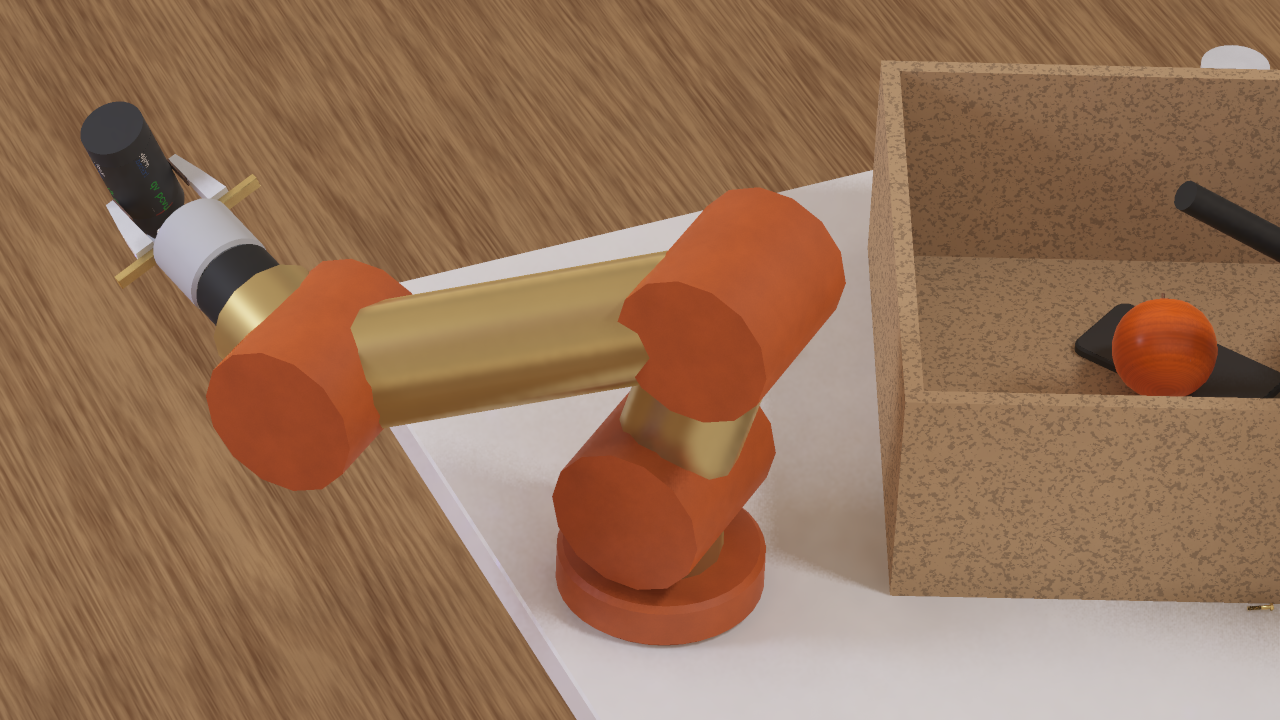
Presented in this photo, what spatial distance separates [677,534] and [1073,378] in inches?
17.09

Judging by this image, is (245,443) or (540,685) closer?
(245,443)

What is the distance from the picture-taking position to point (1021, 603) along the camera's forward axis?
3833mm

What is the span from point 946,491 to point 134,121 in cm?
61.0

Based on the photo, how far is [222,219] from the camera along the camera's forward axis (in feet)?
12.446

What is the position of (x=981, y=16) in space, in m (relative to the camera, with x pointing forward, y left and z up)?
(5.547, -0.340, 0.342)

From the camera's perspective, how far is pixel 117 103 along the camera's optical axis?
382.7 cm

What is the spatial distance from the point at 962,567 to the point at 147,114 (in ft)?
5.708

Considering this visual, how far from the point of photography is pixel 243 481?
4934 mm

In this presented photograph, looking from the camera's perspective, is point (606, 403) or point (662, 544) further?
point (606, 403)

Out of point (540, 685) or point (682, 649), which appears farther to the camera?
point (540, 685)

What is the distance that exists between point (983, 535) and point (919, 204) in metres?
0.388

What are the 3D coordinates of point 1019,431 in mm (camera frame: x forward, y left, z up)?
(3746, -255, -48)

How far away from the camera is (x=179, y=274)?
3.788 m

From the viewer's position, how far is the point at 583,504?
3.747 meters

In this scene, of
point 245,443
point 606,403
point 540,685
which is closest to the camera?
point 245,443

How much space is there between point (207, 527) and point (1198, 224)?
112.5 centimetres

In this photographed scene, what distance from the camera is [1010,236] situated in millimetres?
4128

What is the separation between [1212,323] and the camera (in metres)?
4.086

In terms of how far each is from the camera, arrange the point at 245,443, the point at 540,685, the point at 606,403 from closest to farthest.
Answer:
the point at 245,443
the point at 606,403
the point at 540,685

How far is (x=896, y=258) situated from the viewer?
151.84 inches

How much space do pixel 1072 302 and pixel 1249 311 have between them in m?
0.130

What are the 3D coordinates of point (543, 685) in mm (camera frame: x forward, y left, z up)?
(4732, 82, -277)
